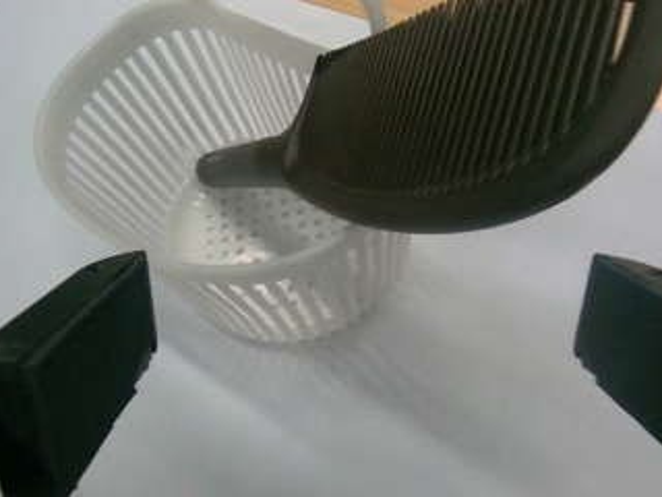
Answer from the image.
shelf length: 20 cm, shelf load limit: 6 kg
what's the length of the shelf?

20 cm

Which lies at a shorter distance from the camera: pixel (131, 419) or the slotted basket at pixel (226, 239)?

pixel (131, 419)

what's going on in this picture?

a dark comb is resting with its handle in a white plastic basket on a white surface, with two dark gripper fingers at the sides.

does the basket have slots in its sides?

yes, its sides are full of slots.

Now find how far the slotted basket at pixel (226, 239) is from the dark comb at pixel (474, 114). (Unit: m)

approximately 0.171 m

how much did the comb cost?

can't tell from the photo

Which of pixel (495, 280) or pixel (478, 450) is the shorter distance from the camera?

pixel (478, 450)

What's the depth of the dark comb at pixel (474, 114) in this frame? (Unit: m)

approximately 0.083 m

